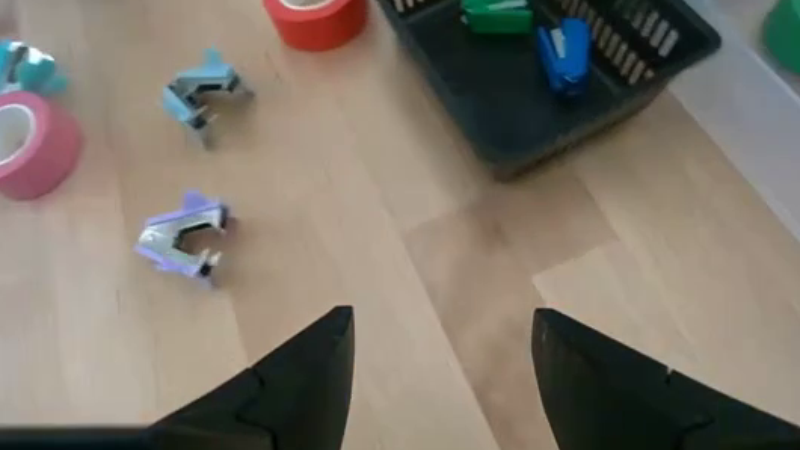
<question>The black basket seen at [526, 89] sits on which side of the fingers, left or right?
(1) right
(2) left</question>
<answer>(1) right</answer>
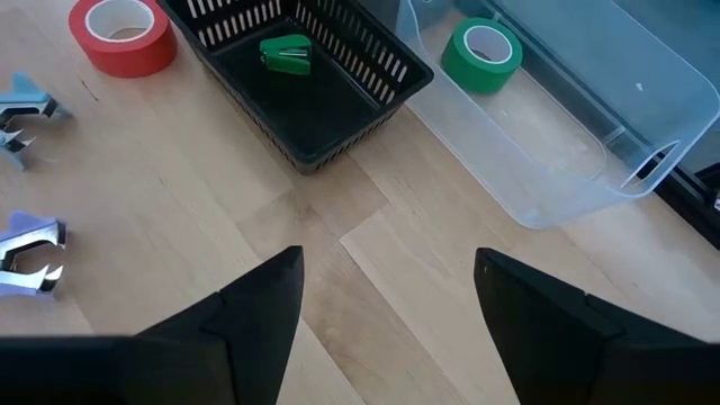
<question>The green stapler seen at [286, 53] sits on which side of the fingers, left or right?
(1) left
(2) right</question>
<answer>(1) left</answer>
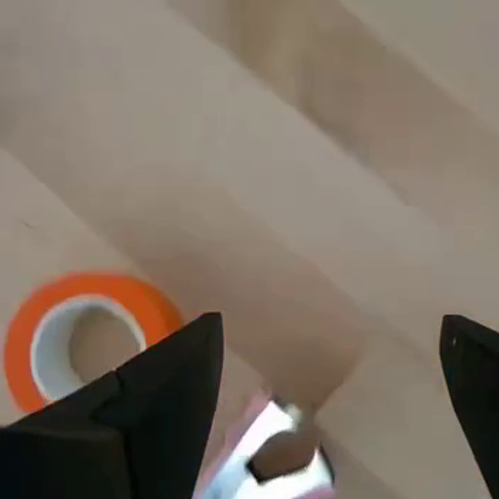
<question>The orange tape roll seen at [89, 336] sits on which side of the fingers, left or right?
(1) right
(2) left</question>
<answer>(2) left</answer>
